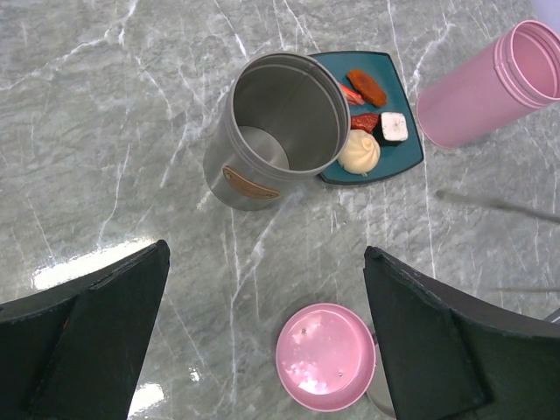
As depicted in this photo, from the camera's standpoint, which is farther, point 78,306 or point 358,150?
point 358,150

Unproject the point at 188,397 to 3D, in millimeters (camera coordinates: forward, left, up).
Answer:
(351, 93, -192)

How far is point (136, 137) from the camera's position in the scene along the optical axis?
38.2 cm

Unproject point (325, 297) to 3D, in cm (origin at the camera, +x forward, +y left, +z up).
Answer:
(42.0, -5.7, -10.5)

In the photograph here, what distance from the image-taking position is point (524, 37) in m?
0.43

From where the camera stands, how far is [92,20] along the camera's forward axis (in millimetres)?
390

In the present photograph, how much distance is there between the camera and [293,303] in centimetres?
40.6

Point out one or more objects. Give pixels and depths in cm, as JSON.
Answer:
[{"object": "food", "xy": [367, 87], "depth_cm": 47.3}, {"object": "pink cylindrical container", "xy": [476, 93], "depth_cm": 42.9}, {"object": "open steel lunch box", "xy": [262, 166], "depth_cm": 26.6}]

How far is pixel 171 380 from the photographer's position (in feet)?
1.14

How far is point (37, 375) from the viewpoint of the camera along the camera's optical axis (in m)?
0.07

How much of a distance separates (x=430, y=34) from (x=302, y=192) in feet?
1.23

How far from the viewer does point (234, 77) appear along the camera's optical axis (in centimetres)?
43.5

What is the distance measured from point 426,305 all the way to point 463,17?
701 mm

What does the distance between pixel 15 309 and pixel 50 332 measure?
12mm

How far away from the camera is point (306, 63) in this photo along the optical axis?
0.963ft

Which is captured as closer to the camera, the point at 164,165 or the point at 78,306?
the point at 78,306

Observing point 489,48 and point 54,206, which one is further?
point 489,48

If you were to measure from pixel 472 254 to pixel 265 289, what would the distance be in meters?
0.33
